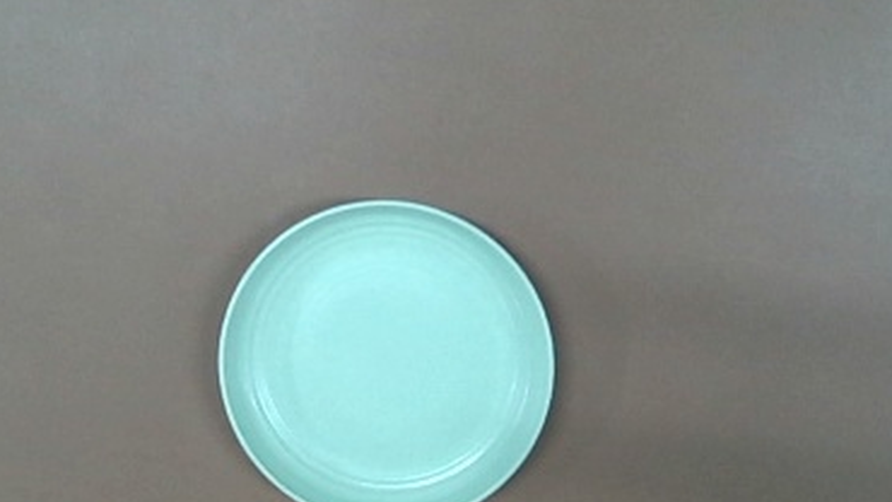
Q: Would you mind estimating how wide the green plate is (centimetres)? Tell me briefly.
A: About 19.9cm.
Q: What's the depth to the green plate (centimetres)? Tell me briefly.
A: Looks like 57.5cm.
